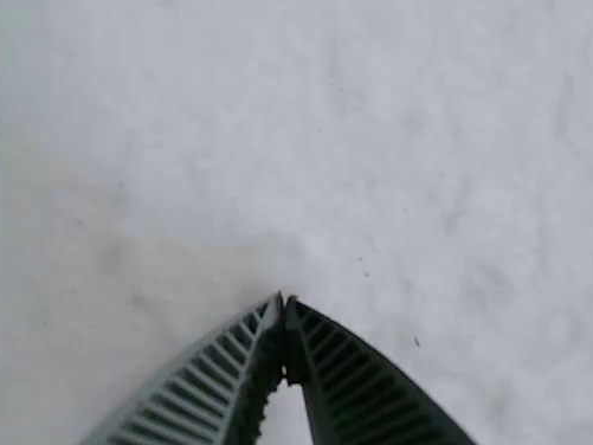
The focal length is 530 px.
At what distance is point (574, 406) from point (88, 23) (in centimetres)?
15.3

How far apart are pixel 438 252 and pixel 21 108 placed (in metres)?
0.110

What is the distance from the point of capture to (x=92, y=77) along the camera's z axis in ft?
0.443

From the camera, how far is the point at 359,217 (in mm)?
132

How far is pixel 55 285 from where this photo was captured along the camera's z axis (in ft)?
0.453

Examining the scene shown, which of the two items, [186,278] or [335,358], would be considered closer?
[335,358]

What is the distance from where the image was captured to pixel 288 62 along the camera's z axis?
0.432 ft

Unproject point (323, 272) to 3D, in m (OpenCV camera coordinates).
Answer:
(0.007, 0.013, 0.134)

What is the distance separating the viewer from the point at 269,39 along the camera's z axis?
13.2 cm

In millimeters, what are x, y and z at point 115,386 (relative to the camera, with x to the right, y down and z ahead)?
(-46, 42, 138)

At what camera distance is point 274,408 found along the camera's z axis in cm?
13.5

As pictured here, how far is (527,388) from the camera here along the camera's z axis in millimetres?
131

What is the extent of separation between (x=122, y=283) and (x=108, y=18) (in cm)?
6.6

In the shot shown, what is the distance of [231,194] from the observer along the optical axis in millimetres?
134

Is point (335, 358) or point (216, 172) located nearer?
point (335, 358)

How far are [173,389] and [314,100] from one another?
0.244 ft

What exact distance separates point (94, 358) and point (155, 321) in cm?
1.8

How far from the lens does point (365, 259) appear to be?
0.435ft

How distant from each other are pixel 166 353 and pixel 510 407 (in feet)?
0.286

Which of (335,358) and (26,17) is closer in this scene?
(335,358)

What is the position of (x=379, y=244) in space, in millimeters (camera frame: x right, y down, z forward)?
(21, 5, 132)
